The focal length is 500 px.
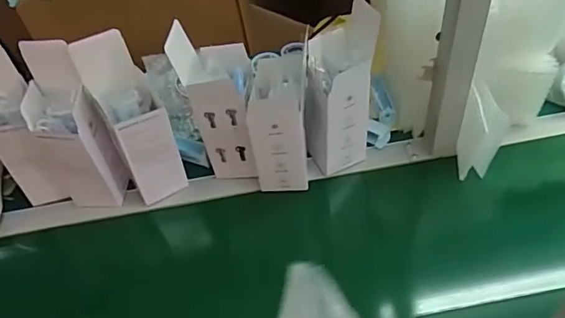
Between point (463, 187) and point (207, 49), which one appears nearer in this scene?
point (207, 49)

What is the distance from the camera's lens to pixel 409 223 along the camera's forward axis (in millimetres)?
911

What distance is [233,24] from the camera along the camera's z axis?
91.3 centimetres

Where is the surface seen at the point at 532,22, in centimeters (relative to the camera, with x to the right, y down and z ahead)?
(31.5, -17.2, 62.6)

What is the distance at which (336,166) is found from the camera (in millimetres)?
740

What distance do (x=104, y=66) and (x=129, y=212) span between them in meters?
0.237

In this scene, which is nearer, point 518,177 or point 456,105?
point 456,105

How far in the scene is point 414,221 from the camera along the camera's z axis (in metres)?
0.899

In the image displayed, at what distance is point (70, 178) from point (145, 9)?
33.3 cm

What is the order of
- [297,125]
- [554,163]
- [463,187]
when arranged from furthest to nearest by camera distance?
[554,163], [463,187], [297,125]

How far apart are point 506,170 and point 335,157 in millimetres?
566

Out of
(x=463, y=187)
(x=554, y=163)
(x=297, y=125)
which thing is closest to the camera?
(x=297, y=125)

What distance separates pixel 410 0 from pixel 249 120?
25.5cm

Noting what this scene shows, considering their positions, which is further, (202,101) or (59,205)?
(59,205)

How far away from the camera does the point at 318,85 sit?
68.1cm

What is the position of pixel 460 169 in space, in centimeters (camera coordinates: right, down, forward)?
(26.3, 1.5, 73.5)

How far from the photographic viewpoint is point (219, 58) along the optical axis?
26.38 inches

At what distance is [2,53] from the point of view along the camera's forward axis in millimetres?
646

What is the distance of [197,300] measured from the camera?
2.953 ft

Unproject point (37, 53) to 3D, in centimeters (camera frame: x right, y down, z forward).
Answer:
(-31.9, -13.7, 64.8)

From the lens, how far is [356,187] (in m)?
0.879

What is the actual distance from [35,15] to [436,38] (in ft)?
2.213

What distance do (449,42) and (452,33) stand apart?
0.070 ft
